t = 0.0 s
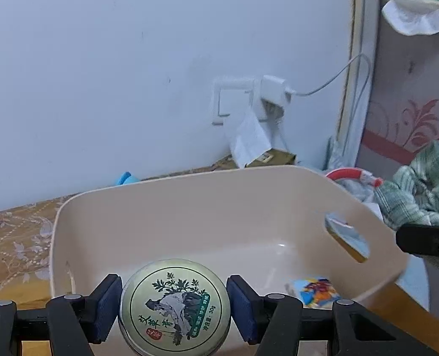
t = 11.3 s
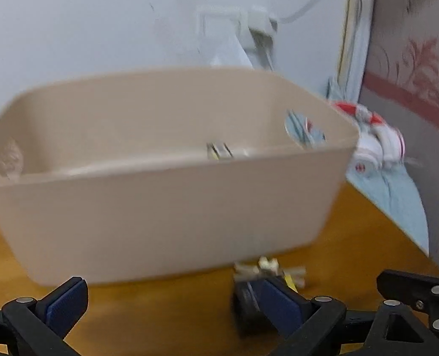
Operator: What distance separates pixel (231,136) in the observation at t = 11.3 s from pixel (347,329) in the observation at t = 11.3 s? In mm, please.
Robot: Straight line: 338 mm.
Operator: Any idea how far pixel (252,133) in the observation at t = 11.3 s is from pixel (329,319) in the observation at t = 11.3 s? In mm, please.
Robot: Approximately 334 mm.
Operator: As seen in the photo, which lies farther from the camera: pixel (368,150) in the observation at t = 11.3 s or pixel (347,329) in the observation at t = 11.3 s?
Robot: I think pixel (368,150) in the observation at t = 11.3 s.
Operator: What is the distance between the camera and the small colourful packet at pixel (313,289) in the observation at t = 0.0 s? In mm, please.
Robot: Maybe 326 mm.
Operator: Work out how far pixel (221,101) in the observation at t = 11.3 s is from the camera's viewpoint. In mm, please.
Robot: Roughly 380 mm from the viewpoint.
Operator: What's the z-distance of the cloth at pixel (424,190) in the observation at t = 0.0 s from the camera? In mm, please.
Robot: 189 mm, roughly.
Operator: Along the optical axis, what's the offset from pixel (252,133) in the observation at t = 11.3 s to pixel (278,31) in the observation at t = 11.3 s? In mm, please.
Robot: It's 233 mm deeper.
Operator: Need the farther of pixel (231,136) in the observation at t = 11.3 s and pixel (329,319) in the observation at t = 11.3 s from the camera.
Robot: Pixel (231,136) in the observation at t = 11.3 s, I'd say.
